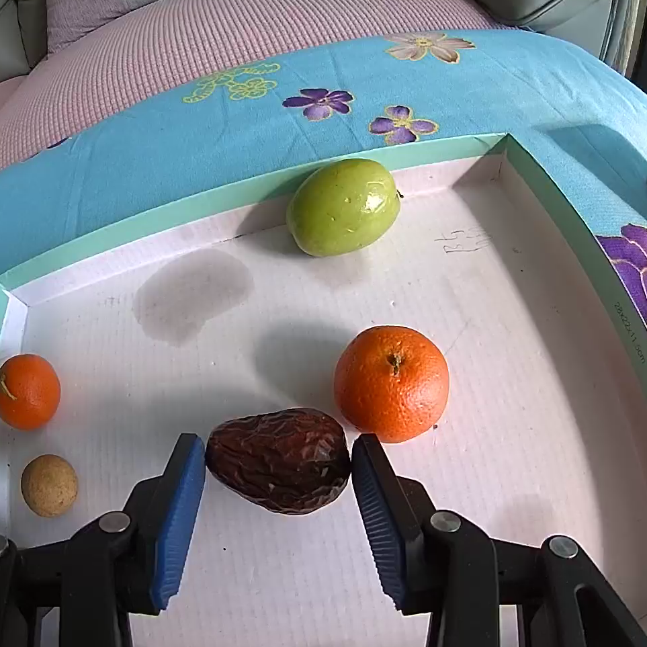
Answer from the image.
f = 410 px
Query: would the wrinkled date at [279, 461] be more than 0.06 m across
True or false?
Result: False
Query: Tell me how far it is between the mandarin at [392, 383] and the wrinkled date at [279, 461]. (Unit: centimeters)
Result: Just about 4.1 cm.
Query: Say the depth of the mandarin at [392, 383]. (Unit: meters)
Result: 0.120 m or so.
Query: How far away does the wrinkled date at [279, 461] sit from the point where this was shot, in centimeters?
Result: I'd estimate 11.6 cm.
